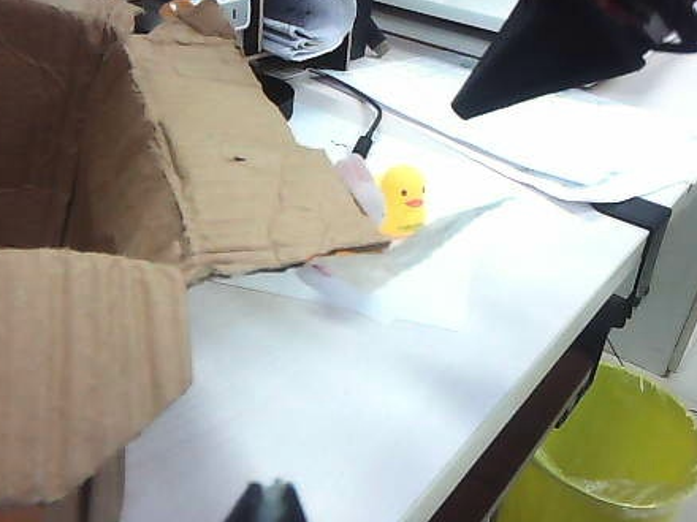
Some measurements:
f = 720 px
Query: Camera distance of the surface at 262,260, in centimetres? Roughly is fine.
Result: 20 centimetres
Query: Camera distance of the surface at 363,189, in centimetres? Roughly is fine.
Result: 38 centimetres
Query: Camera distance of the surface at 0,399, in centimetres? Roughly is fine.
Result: 15 centimetres
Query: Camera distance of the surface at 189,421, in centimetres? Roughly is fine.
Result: 31 centimetres
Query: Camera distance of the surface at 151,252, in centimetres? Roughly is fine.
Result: 21 centimetres
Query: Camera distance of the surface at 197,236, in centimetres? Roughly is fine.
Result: 20 centimetres
